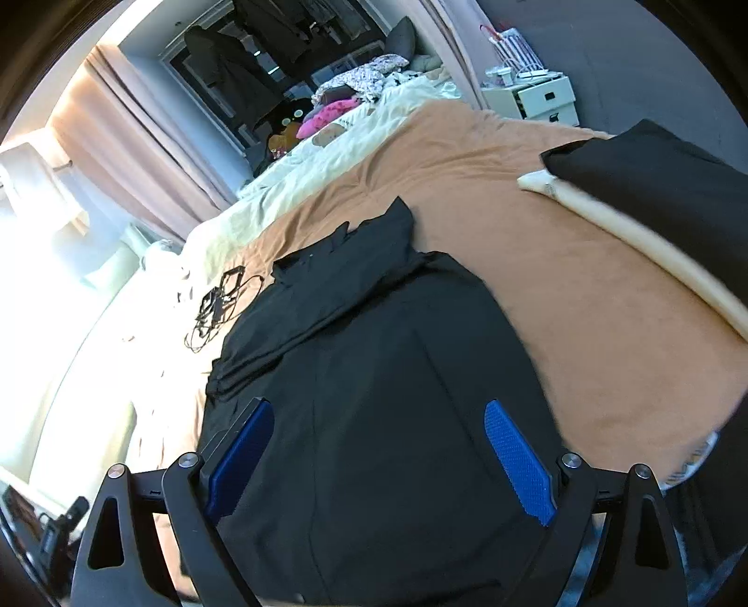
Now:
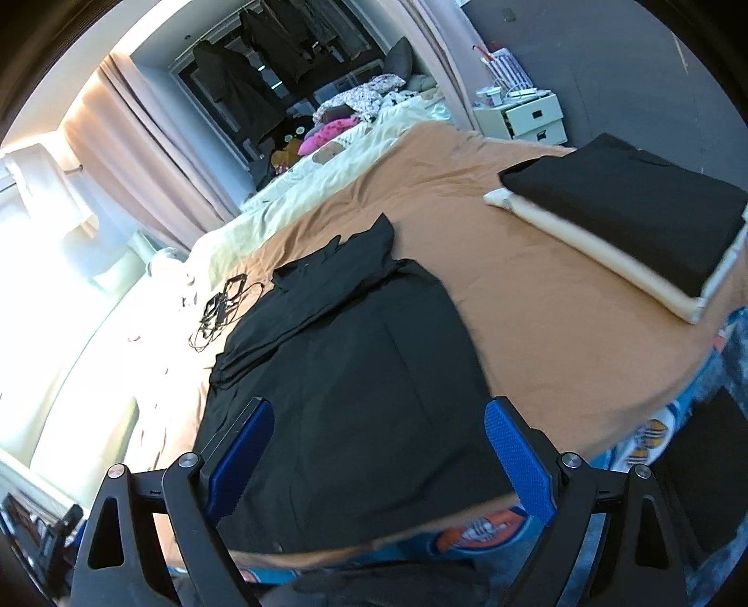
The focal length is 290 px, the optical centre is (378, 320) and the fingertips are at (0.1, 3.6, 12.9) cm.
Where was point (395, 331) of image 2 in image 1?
[431, 344]
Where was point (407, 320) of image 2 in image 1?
[445, 329]
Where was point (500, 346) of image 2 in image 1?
[562, 367]
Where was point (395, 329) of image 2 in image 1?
[431, 341]
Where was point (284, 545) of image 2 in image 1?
[306, 596]
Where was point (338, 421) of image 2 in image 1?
[365, 457]
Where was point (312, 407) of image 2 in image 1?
[328, 435]
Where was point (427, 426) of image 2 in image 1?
[477, 463]
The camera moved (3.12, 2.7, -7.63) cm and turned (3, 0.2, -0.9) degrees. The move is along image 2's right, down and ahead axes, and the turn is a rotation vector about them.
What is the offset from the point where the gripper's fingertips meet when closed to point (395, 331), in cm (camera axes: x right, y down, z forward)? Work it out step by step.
In image 1: (431, 344)
Lens distortion: small
Corrected for the turn = (431, 344) rotated by (-3, -0.2, 0.9) degrees = (430, 360)
Shift in x = 430 - 395 = 35 px
Pixels from centre = 430 - 378 = 52 px
Depth = (focal length · move right - pixels from centre · move ahead) / shift = (290 · 3.12 - 52 · (-7.63)) / 35 = (904.8 - (-396.76)) / 35 = 1301.56 / 35 = 37.2 cm
Right of the camera = (x - centre x) · depth / focal length = (395 - 378) · 37.2 / 290 = 2.2 cm
Down from the camera = (y - centre y) · depth / focal length = (331 - 320) · 37.2 / 290 = 1.4 cm
Offset = (right, down, depth) - fingertips = (2.2, 1.4, 37.2) - (0.1, 3.6, 12.9) = (2.1, -2.2, 24.3) cm
Would the fingertips close on that exact spot? no
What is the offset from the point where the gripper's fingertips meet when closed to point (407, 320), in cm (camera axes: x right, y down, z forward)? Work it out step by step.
In image 1: (445, 329)
Lens distortion: small
Corrected for the turn = (445, 329) rotated by (-3, -0.2, 0.9) degrees = (444, 345)
Shift in x = 444 - 407 = 37 px
Pixels from centre = 444 - 378 = 66 px
Depth = (focal length · move right - pixels from centre · move ahead) / shift = (290 · 3.12 - 66 · (-7.63)) / 37 = (904.8 - (-503.58)) / 37 = 1408.38 / 37 = 38.1 cm
Right of the camera = (x - centre x) · depth / focal length = (407 - 378) · 38.1 / 290 = 3.8 cm
Down from the camera = (y - centre y) · depth / focal length = (320 - 320) · 38.1 / 290 = 0.0 cm
Offset = (right, down, depth) - fingertips = (3.8, 0.0, 38.1) - (0.1, 3.6, 12.9) = (3.7, -3.6, 25.2) cm
Would the fingertips close on that exact spot? no
